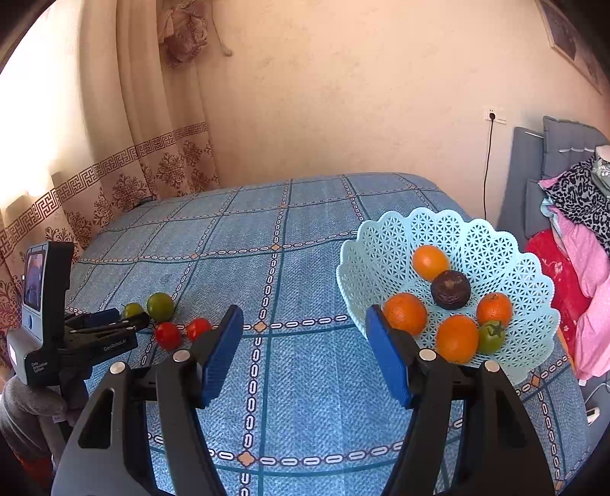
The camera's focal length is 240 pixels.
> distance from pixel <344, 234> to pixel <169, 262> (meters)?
Roughly 0.264 m.
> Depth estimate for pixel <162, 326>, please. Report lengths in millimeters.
Roughly 199 mm.
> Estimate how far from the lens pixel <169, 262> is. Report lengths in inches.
Roughly 12.6 in.
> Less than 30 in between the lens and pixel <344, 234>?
Yes.
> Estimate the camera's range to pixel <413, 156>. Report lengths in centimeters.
Roughly 101.3 cm.
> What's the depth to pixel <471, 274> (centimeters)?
Roughly 21.4 cm.
